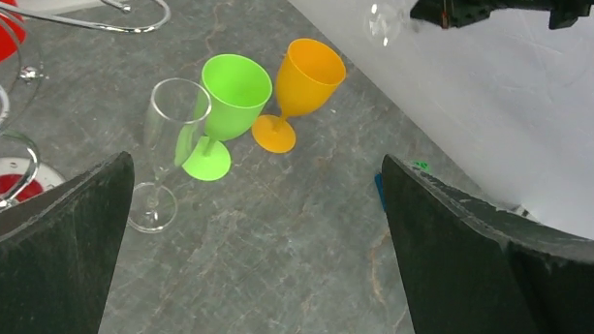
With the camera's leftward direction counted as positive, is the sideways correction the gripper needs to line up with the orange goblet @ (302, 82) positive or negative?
negative

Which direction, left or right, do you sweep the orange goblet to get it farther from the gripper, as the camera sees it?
right

